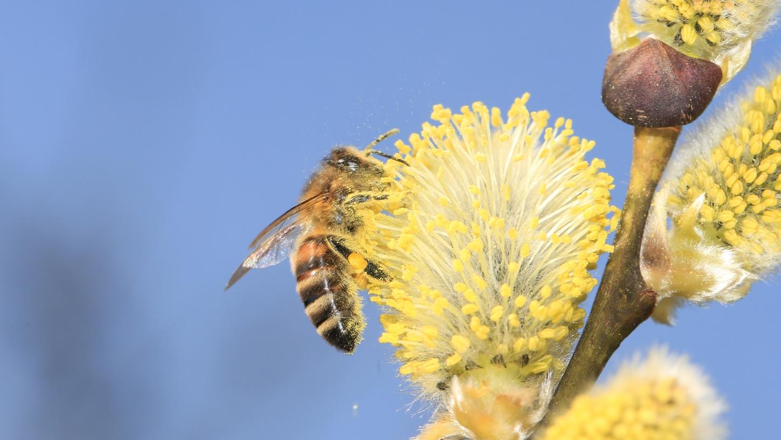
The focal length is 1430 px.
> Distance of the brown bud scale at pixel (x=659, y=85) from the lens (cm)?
8.6 cm
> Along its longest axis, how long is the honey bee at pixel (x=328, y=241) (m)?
0.013 m
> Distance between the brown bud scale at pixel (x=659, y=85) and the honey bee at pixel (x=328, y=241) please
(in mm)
28 mm
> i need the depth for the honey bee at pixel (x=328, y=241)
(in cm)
10.3 cm
